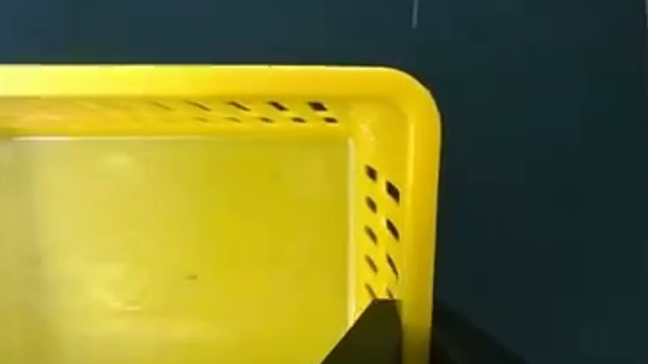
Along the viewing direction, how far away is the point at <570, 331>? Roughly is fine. 0.18 m
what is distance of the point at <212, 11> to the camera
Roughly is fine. 0.17 m
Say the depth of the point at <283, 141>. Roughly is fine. 0.16 m
